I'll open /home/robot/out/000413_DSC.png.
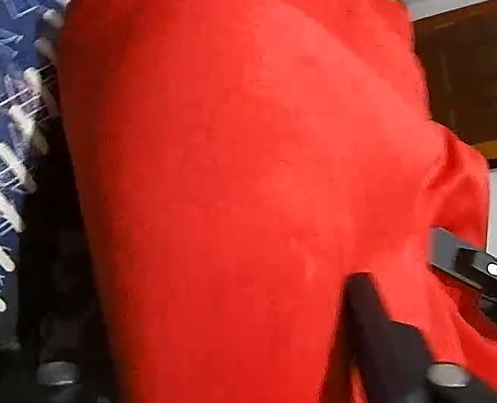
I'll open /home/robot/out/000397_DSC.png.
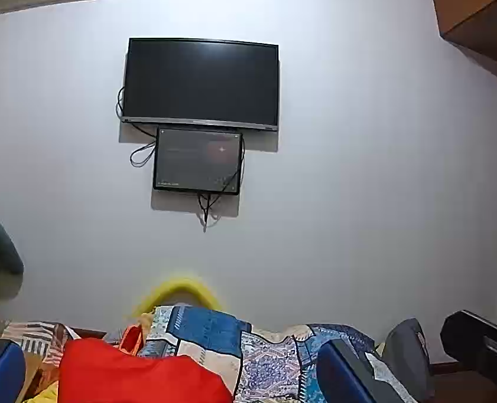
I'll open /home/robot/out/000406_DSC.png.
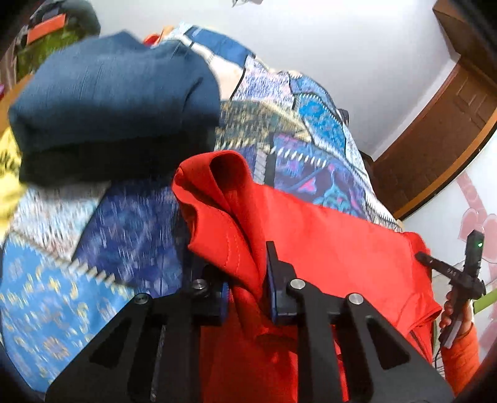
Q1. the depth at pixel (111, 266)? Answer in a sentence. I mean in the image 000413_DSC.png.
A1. Pixel (111, 266) appears at a camera distance of 85 millimetres.

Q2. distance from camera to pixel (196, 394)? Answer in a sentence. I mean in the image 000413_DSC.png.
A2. The distance between the camera and pixel (196, 394) comes out to 84 millimetres.

